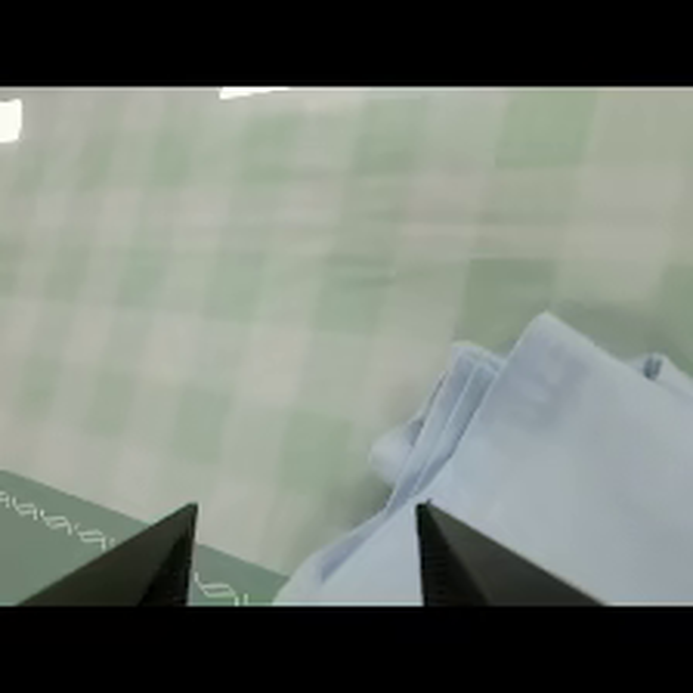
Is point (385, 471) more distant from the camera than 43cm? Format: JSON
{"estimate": false}
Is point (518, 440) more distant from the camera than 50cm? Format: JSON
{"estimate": false}
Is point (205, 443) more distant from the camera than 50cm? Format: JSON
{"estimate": false}
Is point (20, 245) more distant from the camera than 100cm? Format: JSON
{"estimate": false}
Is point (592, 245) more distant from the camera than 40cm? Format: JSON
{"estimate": false}
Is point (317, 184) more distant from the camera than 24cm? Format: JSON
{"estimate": true}
